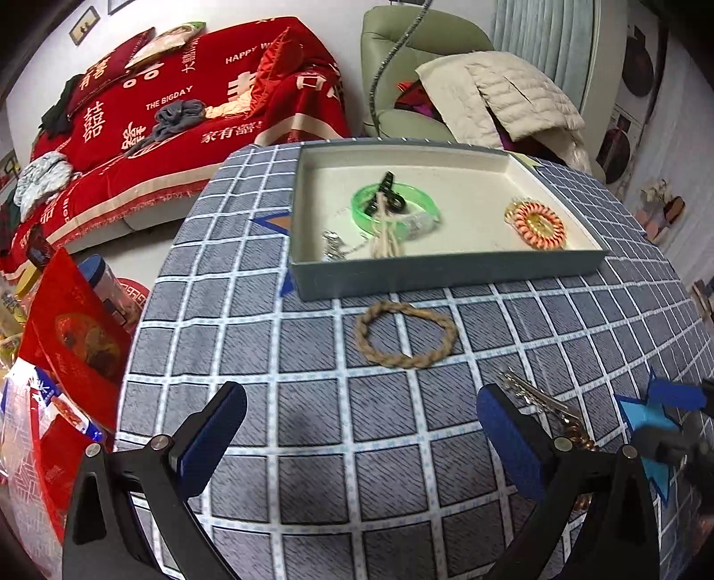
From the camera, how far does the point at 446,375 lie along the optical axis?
0.495 ft

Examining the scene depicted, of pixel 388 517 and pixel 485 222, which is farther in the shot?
pixel 485 222

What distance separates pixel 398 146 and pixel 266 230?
192 mm

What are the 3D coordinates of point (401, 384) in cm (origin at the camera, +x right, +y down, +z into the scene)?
(2.3, 4.4, 14.8)

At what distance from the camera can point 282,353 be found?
0.517 feet

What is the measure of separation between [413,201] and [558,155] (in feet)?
2.308

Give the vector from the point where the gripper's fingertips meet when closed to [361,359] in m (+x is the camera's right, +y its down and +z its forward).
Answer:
(0.001, -0.003, 0.027)

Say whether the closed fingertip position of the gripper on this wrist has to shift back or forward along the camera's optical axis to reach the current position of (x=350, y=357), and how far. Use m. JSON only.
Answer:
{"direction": "forward", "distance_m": 0.027}

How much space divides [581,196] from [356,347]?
461 mm

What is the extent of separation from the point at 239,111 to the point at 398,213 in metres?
1.149

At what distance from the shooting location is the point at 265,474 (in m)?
0.115

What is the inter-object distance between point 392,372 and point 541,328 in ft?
0.387

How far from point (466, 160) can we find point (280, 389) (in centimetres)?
34.8

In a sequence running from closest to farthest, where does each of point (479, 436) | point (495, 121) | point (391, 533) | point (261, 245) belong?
1. point (391, 533)
2. point (479, 436)
3. point (261, 245)
4. point (495, 121)

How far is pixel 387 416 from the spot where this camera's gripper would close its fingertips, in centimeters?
2.9

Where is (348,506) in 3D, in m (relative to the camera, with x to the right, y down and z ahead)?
(-0.006, 0.097, 0.107)

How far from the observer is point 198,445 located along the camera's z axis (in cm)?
6.7

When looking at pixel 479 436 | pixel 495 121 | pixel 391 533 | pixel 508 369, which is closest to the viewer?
pixel 391 533

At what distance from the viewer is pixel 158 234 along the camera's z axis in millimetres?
1067

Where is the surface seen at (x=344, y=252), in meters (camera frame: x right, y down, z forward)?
(-0.012, -0.040, 0.208)

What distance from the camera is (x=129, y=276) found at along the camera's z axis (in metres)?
0.927

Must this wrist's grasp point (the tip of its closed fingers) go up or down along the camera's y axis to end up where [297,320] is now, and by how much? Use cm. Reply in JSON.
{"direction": "up", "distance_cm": 2.5}

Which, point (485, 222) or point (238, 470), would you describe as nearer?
point (238, 470)

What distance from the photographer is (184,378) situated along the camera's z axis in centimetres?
14.3

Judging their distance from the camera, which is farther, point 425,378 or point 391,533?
point 425,378

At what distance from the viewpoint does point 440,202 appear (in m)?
0.260

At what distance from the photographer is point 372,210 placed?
8.95 inches
